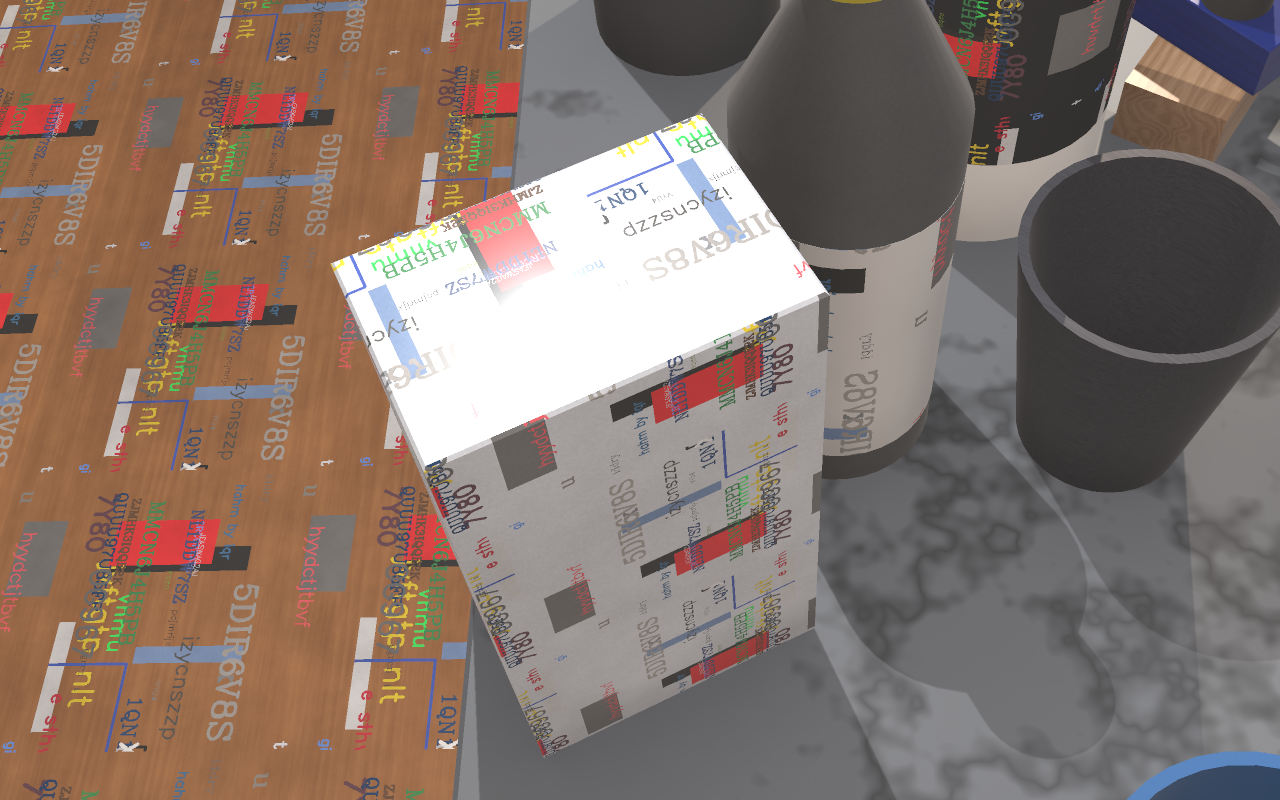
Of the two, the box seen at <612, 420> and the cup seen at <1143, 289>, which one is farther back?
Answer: the cup
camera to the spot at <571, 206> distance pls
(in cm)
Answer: 31 cm
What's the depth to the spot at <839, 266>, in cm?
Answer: 37 cm
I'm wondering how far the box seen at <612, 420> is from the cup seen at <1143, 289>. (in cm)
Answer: 23 cm
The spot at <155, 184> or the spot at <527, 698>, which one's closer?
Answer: the spot at <527, 698>
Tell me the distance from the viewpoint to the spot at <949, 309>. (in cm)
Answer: 49 cm
